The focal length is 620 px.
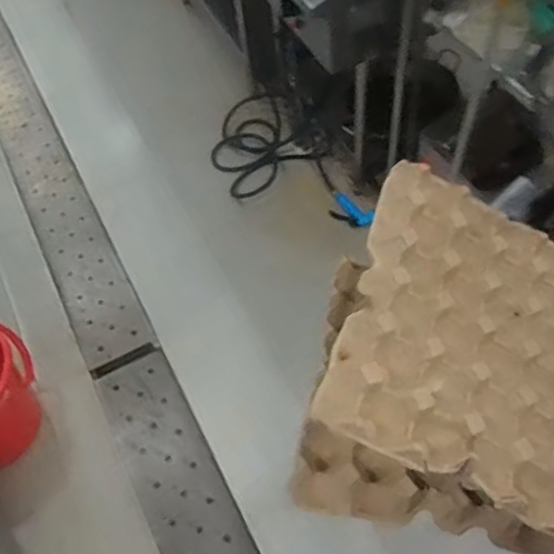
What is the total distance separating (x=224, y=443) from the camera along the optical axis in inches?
64.59

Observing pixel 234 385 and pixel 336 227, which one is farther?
pixel 336 227

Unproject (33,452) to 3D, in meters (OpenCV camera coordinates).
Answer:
(-0.594, 0.428, 1.610)

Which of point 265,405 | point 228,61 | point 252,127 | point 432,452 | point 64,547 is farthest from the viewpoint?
point 228,61

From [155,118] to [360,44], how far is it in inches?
39.65

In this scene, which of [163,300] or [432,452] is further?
[163,300]

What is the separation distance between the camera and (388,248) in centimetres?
57.2

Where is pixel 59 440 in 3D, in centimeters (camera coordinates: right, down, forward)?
(-54.4, 40.9, 164.5)

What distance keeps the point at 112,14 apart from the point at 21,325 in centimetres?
154.9

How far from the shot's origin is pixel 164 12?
2.61 metres

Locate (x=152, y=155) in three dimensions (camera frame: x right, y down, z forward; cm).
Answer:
(-45.5, -44.8, 229.7)

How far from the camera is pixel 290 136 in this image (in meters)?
2.09

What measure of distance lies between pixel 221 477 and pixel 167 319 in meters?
0.48

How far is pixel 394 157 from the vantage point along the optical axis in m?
1.79

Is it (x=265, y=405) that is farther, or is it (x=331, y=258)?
(x=331, y=258)

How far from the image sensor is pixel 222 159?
2129 millimetres

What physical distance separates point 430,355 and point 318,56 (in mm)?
1168

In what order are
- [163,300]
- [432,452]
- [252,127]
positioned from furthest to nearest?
1. [252,127]
2. [163,300]
3. [432,452]

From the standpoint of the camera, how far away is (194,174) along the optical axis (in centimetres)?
211.7

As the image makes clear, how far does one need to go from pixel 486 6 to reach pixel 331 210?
796mm

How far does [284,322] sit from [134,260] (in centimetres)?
51.2

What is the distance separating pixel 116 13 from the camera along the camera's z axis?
266.2 cm

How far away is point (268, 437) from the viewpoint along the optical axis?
1626mm
